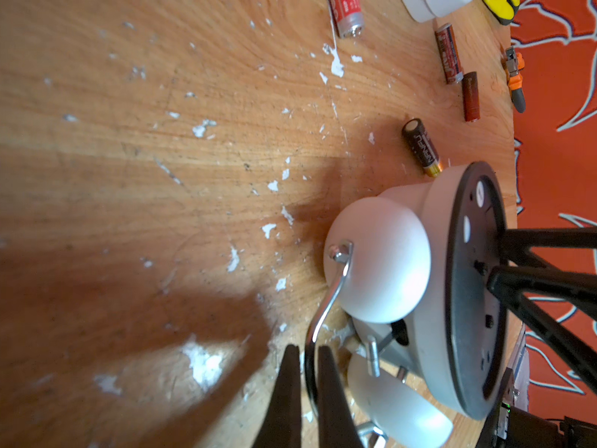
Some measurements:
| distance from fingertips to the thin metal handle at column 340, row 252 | 1.5 in |
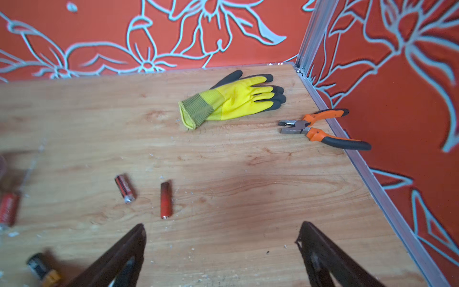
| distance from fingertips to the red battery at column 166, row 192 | 7.1 in |
